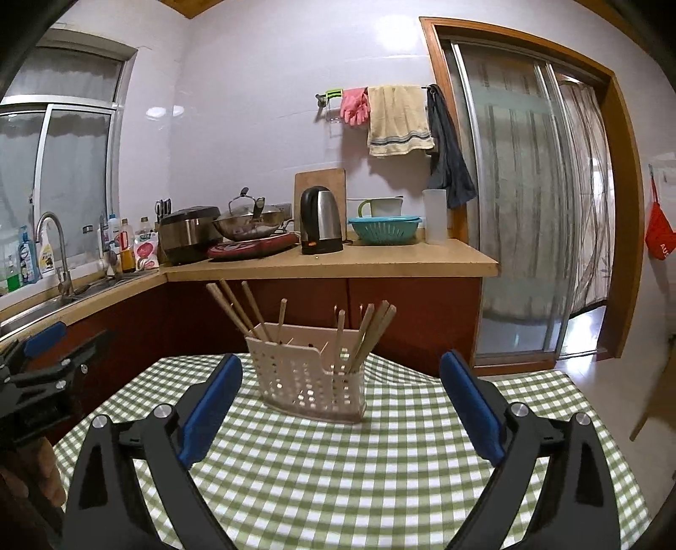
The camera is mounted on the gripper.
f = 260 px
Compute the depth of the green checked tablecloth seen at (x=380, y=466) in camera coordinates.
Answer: Approximately 28.9 centimeters.
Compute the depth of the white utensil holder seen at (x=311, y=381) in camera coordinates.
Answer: Approximately 36.5 centimeters.
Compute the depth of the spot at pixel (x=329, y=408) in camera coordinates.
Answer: Approximately 37.6 centimeters.
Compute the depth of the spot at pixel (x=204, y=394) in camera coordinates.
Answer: Approximately 8.2 centimeters.
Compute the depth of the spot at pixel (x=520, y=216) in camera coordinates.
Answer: Approximately 122.8 centimeters.
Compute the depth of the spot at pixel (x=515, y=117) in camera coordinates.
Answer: Approximately 105.3 centimeters.
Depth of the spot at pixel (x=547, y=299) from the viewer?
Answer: About 126.2 centimeters from the camera.
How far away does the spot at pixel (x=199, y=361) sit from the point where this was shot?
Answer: It's roughly 58.4 centimeters from the lens.
